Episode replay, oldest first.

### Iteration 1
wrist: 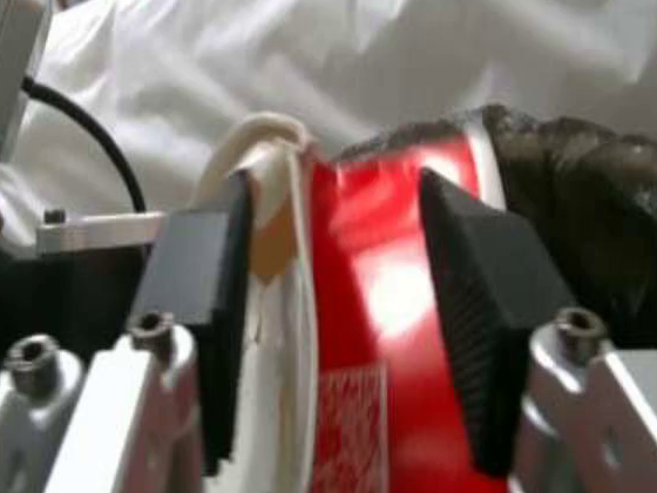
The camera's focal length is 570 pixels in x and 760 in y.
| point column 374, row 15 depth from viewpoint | 34.5 centimeters. |

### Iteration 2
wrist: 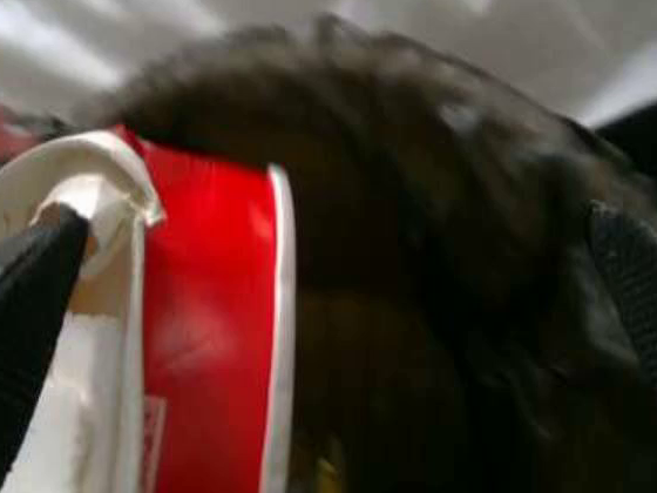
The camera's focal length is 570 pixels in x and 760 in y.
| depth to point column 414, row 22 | 32.5 centimeters. |
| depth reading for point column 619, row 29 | 30.8 centimeters. |
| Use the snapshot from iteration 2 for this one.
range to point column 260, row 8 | 33.7 centimeters. |

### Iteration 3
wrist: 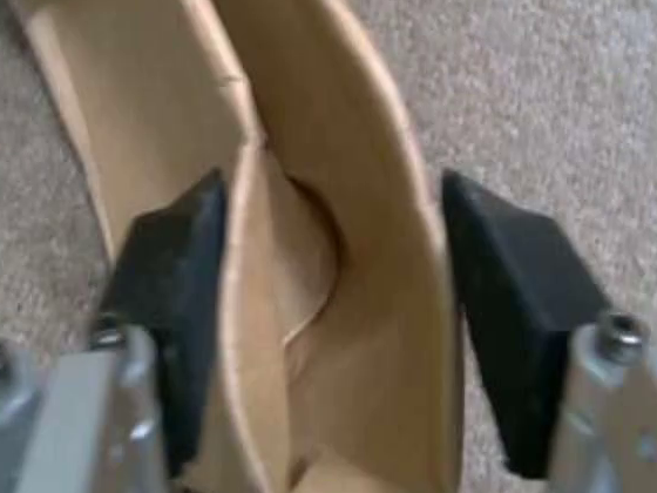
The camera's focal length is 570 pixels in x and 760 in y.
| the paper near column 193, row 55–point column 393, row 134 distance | 5.0 centimeters. |
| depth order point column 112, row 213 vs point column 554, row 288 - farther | Point column 112, row 213. |
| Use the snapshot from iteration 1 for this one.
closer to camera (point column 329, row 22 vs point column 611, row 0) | Point column 611, row 0. |
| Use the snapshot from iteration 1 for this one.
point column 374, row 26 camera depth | 34.4 centimeters. |
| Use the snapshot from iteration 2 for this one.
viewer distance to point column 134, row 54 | 35.5 centimeters. |
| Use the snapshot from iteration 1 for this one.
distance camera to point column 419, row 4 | 33.4 centimeters. |
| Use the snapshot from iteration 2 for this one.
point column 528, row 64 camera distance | 31.9 centimeters. |
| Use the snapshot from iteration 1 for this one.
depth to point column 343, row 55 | 35.1 centimeters. |
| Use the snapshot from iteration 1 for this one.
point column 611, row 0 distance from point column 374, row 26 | 12.7 centimeters. |
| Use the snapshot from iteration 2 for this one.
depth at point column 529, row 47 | 31.7 centimeters. |
